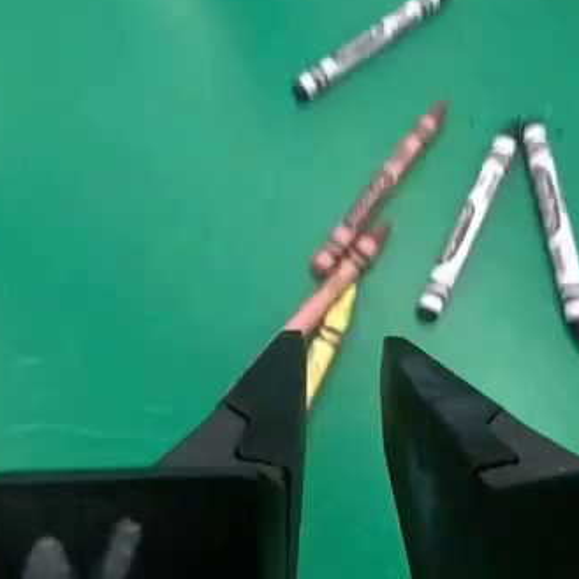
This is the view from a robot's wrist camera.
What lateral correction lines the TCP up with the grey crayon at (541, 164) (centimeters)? I'd say 9 cm right.
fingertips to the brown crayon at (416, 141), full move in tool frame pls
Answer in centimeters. The fingertips will meet the brown crayon at (416, 141) after a gripper-frame move of 4 cm right, 2 cm up and 14 cm forward.
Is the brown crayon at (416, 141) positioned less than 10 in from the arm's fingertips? Yes.
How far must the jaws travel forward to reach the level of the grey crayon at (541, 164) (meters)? The grey crayon at (541, 164): 0.12 m.
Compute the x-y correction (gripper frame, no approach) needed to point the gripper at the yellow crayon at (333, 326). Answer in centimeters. Move the gripper 1 cm right and 4 cm down.
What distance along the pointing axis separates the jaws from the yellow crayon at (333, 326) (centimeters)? 9 cm along the approach axis.
